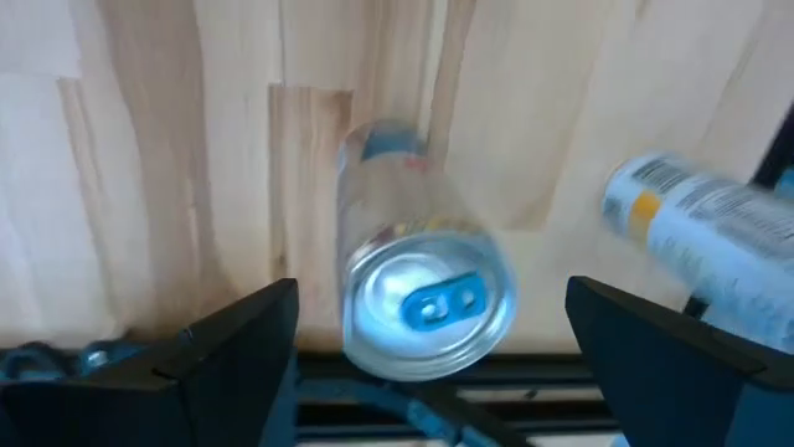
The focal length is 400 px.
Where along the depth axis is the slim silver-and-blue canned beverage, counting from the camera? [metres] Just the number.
0.112
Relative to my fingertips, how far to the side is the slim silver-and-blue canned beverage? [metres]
left 0.003
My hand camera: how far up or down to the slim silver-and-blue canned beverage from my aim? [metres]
up 0.004
